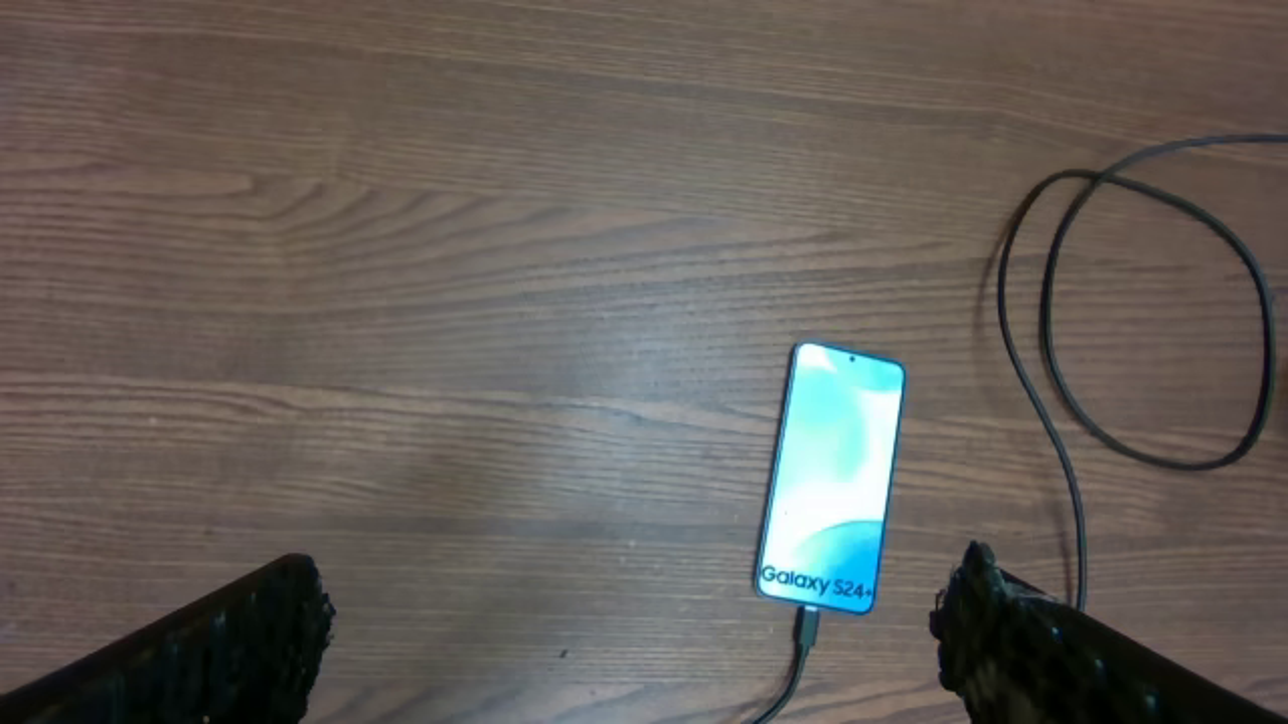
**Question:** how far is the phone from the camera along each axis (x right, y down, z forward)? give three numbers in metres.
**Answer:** (0.113, 0.071, 0.402)

